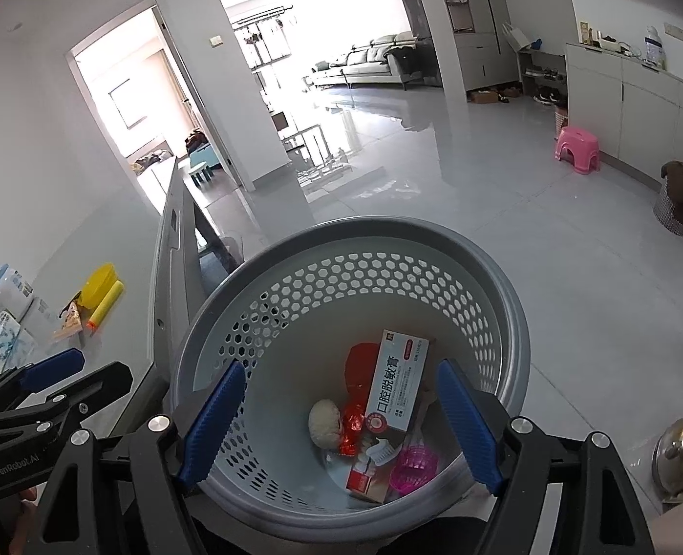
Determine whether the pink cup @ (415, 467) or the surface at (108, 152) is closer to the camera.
pink cup @ (415, 467)
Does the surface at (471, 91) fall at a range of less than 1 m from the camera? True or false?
false
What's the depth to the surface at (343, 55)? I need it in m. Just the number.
4.92
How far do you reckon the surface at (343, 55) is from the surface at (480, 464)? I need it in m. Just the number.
6.68
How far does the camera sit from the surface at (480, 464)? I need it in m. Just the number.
0.06
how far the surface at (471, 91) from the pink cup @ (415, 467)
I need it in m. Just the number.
3.62
